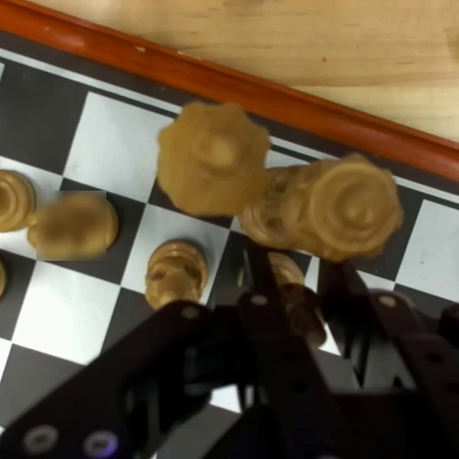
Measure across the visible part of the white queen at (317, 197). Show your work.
Real size: about 2.6 cm
Opposite edges: (311, 162), (328, 260)
Size in pixels = sqrt((328 - 311)^2 + (260 - 162)^2) = 99 px
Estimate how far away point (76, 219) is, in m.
0.166
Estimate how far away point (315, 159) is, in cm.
21.0
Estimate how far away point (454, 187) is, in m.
0.212
